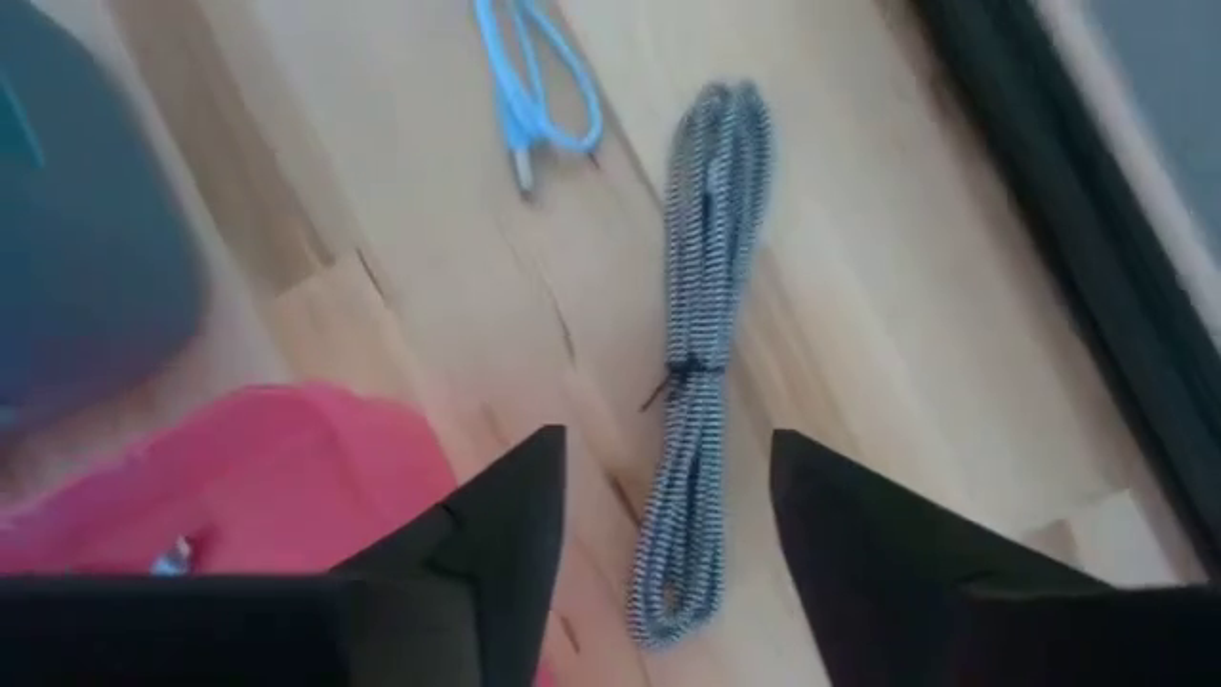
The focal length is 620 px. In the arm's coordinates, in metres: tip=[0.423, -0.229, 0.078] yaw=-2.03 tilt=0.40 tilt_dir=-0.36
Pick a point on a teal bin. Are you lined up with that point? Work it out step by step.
Teal bin: at (100, 266)
Going straight down, the gripper lands at: (659, 418)
Error right in the image ≈ -0.138 m
Error up in the image ≈ 0.039 m
Image right, in the arm's axes = (cos(yaw), sin(yaw)) = (cos(-2.03), sin(-2.03)) = (-0.443, -0.896)
Image up, in the arm's axes = (-sin(yaw), cos(yaw)) = (0.896, -0.443)
Move = error right × image right + error up × image up = -0.138 × (-0.443, -0.896) + 0.039 × (0.896, -0.443) = (0.096, 0.106) m
Goal = tip + move = (0.423, -0.229) + (0.096, 0.106) = (0.519, -0.123) m
Length of the move = √(0.096² + 0.106²) = 0.143 m
Lined up (within 0.02 m)? 0.143 ≥ 0.02, so no
